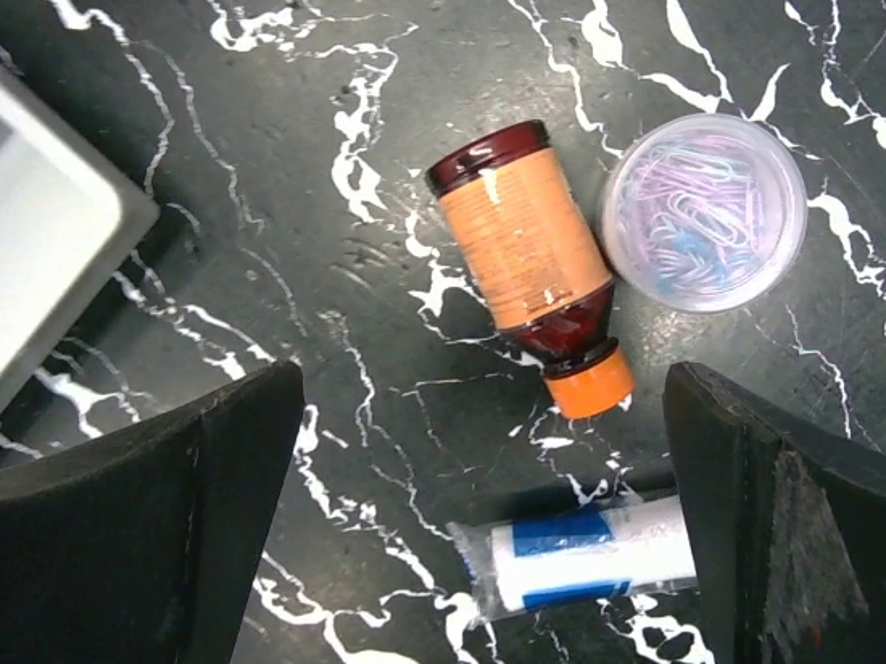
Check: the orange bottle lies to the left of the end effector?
no
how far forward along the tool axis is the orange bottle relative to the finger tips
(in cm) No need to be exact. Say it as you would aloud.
six centimetres
